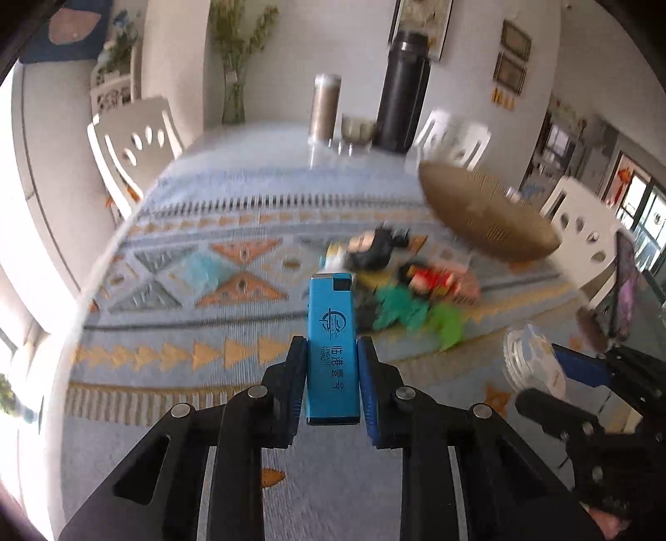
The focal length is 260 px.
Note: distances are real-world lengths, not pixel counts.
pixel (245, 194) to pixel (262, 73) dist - 748mm
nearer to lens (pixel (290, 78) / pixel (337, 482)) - pixel (337, 482)
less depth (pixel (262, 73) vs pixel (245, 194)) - pixel (245, 194)
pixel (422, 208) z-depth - 399mm
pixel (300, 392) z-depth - 85mm
